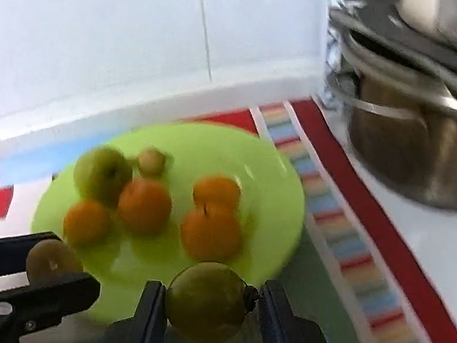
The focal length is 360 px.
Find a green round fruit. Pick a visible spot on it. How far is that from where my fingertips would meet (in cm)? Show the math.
Where the fingertips would meet: pixel (215, 291), depth ≈ 12.9 cm
Green round fruit: pixel (206, 303), depth ≈ 10.8 cm
Forward = object depth − fingertip depth = 10.8 − 12.9 = -2.1 cm
Right of the fingertips ≈ -0.3 cm
Down from the fingertips ≈ -0.2 cm
Straight-line distance = √(forward² + right² + down²) = √((-2.1)² + (-0.3)² + (-0.2)²) = 2.1 cm
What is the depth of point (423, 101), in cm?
20.7
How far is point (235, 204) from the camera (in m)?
0.27
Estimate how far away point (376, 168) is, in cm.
29.3
